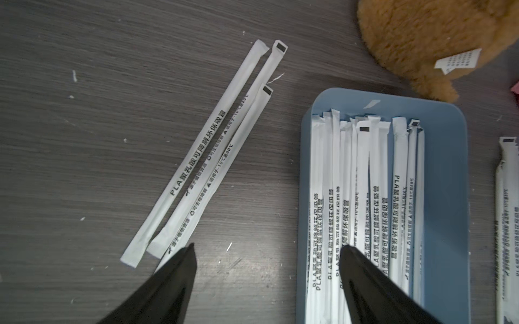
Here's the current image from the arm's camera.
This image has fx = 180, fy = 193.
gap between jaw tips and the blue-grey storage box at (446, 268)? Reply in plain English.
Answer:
Distance from the fingertips to the blue-grey storage box: 243 mm.
